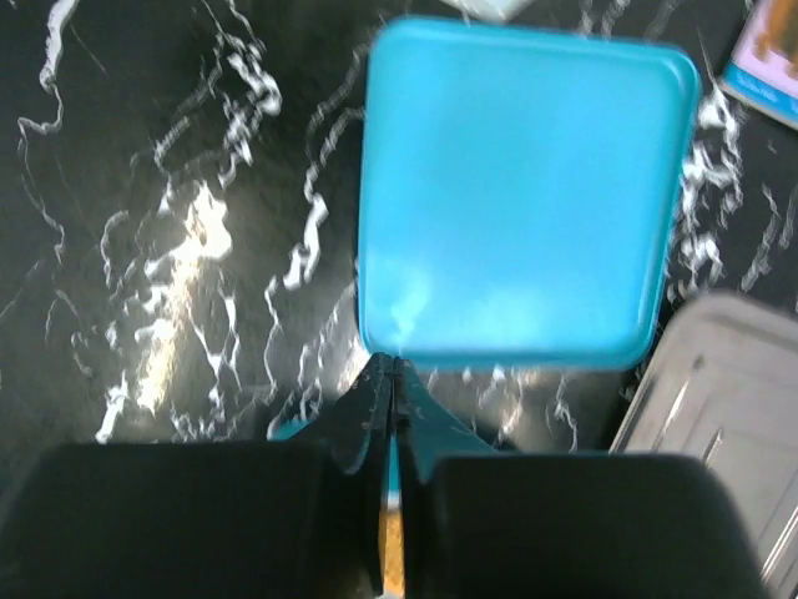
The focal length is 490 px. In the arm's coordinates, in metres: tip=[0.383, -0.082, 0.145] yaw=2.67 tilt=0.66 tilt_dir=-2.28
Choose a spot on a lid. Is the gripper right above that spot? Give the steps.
Lid: at (525, 149)
Where the gripper would land: (356, 286)
Gap right in the picture ≈ 0.096 m
Gap up in the picture ≈ 0.077 m
Picture right, in the arm's axes = (cos(yaw), sin(yaw)) = (cos(2.67), sin(2.67)) = (-0.891, 0.454)
Picture up, in the arm's axes = (-sin(yaw), cos(yaw)) = (-0.454, -0.891)
Move = gap right × picture right + gap up × picture up = 0.096 × (-0.891, 0.454) + 0.077 × (-0.454, -0.891) = (-0.120, -0.025) m
Target = tip + move = (0.383, -0.082) + (-0.120, -0.025) = (0.263, -0.107) m
Length of the move = √((-0.120)² + (-0.025)²) = 0.123 m
Lined up (within 0.02 m)? 0.123 ≥ 0.02, so no
